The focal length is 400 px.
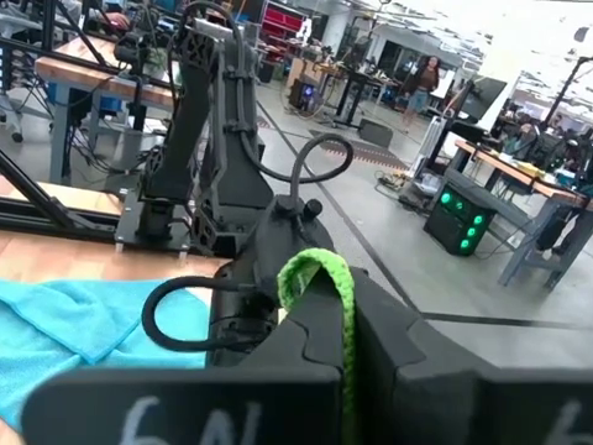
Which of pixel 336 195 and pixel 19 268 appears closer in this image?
pixel 19 268

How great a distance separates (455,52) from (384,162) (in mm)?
1674

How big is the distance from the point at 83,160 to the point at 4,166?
2131 millimetres

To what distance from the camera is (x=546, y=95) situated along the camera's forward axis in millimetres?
4184

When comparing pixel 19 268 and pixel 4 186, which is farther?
pixel 4 186

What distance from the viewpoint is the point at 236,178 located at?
0.380m

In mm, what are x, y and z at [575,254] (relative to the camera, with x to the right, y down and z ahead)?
(2287, 259, 3217)

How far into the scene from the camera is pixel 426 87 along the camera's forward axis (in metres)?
5.270

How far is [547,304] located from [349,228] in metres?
1.650

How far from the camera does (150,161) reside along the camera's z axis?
65.2 centimetres

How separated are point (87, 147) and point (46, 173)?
38.0 cm

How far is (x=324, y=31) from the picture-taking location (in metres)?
5.301

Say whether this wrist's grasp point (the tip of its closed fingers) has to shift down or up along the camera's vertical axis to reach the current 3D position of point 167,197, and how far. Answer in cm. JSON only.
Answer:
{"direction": "up", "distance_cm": 6.1}

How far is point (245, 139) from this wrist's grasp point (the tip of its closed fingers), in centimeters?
31.9

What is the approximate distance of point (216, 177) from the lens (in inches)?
14.81

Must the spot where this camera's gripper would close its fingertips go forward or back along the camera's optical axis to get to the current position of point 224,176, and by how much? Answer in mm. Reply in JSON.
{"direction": "forward", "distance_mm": 265}

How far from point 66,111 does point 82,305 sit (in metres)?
1.523

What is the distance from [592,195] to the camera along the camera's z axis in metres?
2.922

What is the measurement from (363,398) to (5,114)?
3.370 m

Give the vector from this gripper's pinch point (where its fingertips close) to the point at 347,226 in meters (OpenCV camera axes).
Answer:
(0.392, 0.016, 3.045)

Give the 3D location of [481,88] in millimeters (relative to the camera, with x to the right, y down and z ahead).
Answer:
(1752, -1270, 3744)

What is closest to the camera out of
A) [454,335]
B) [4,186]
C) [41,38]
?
[4,186]

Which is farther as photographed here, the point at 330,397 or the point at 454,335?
the point at 454,335

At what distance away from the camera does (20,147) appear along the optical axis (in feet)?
7.988

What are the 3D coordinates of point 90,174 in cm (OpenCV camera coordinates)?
(-121.8, -28.2, 238.9)

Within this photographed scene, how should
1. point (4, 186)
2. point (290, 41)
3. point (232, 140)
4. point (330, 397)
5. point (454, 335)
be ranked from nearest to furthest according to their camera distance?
point (330, 397), point (232, 140), point (4, 186), point (454, 335), point (290, 41)

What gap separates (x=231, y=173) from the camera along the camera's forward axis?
1.246 feet
